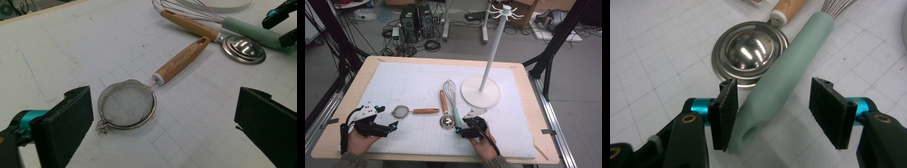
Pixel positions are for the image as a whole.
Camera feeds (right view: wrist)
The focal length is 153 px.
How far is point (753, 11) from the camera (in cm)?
17.3
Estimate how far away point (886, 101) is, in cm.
11.5
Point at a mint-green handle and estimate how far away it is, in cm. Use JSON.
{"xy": [781, 80], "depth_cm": 10.8}
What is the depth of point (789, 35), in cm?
15.2
